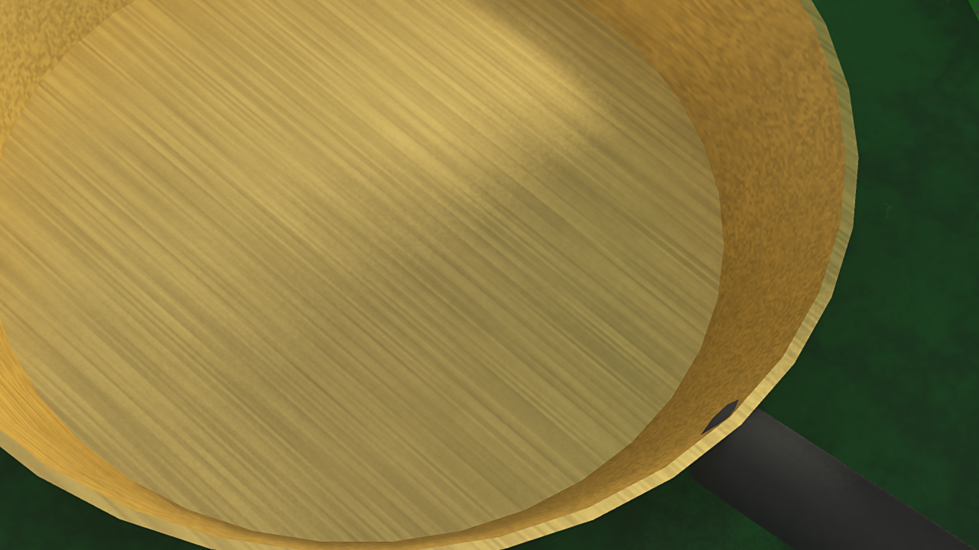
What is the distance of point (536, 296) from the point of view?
1.981 ft

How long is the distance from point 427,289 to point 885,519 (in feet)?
0.46

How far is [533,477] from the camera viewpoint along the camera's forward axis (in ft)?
1.89

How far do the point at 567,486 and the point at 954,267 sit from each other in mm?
122

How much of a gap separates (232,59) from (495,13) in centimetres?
7.2

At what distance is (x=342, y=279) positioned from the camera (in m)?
0.60

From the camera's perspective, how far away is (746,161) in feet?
2.03

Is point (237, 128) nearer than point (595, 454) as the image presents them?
No

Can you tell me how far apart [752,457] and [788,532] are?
0.02m

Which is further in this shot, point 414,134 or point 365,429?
point 414,134

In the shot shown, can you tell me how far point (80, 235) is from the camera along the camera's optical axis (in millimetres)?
607

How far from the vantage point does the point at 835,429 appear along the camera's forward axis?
591 mm

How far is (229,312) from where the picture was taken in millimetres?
596

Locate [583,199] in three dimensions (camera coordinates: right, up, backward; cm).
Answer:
(2.4, 1.9, -62.1)

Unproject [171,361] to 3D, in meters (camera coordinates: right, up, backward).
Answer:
(-0.077, -0.021, -0.588)

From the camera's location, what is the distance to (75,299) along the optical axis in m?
0.60

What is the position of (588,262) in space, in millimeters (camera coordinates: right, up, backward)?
(25, 3, -610)

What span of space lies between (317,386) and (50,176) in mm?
93

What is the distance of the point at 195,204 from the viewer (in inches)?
24.18

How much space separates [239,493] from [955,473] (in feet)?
0.56
